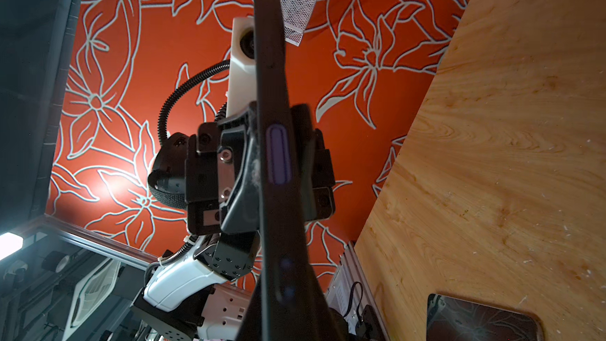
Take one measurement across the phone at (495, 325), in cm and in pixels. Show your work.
Actual size ≈ 14.4 cm
Edges: (426, 325), (540, 325)
Size in the image = 540 - 426 = 114 px
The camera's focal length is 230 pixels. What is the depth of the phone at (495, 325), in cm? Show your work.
Distance from the camera = focal length * actual size / size in the image = 230 * 14.4 / 114 = 29.1 cm
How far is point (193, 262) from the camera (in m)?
0.27
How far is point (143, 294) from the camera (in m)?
0.35
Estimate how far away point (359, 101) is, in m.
0.66
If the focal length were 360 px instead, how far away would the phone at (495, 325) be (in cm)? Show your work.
Distance from the camera = focal length * actual size / size in the image = 360 * 14.4 / 114 = 45.5 cm
